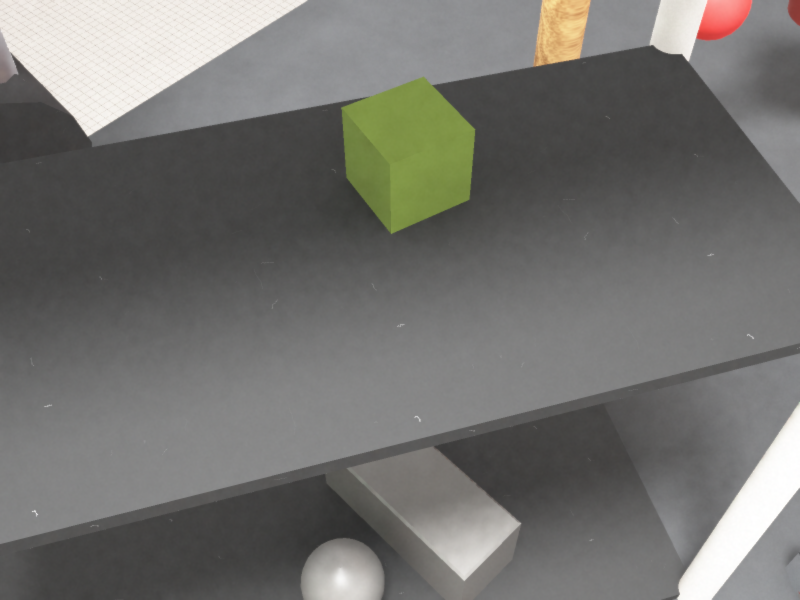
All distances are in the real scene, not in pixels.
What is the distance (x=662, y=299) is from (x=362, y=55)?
1.764 feet

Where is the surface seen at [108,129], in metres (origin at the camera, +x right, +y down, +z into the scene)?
(-0.234, -0.137, 0.705)

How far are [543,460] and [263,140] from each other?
0.274 m

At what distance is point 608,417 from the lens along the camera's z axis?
531 millimetres

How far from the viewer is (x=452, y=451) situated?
1.696 feet

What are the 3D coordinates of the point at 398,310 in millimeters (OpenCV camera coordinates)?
(0, 3, 282)

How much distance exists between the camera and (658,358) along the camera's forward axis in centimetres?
27.0

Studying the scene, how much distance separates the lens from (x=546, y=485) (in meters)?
0.503

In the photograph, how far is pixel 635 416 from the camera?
1.768ft

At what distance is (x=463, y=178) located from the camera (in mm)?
302

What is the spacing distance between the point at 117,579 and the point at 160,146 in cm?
25.8

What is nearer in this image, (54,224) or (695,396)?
(54,224)

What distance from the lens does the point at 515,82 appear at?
353 millimetres

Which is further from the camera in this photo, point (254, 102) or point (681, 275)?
point (254, 102)

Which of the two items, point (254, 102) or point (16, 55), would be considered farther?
point (16, 55)

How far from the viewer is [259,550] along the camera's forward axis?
0.480 meters

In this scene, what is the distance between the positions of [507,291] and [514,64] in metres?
0.514

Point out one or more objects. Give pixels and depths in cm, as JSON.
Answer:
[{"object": "ball", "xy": [342, 572], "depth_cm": 42.8}]
